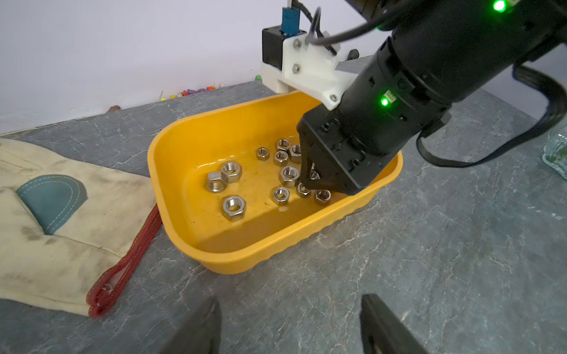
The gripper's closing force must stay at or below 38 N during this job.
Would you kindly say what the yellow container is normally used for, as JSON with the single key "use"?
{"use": "holding and sorting small items"}
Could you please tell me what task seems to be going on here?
Picking metal nuts from a tray
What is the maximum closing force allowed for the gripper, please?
38 N
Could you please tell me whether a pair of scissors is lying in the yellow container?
No
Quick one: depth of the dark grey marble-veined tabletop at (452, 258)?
I'd estimate 248 mm.
